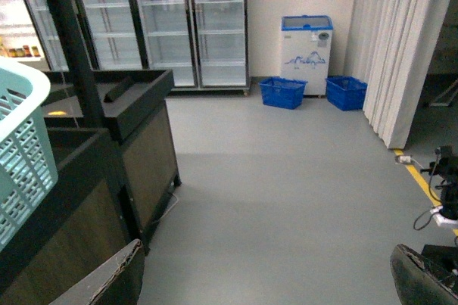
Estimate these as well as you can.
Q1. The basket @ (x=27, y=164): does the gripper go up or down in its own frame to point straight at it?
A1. Down

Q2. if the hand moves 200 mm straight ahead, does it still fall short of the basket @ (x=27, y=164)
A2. Yes

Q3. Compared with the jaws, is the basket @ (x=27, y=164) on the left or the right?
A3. Left

